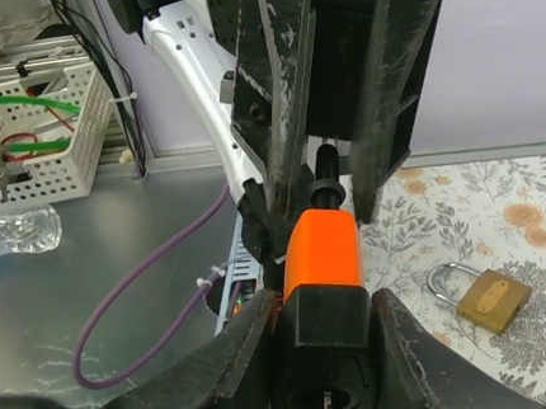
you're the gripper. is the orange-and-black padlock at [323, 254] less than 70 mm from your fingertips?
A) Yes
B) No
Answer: A
